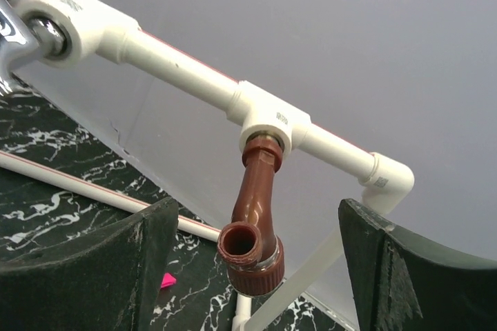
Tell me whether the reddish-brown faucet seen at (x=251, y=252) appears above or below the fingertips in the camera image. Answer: below
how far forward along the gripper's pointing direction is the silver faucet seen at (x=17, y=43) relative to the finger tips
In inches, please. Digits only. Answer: 2.4
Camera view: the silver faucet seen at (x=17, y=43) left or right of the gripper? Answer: left
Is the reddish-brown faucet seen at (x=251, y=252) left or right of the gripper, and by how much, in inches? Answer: 0.1 to the left
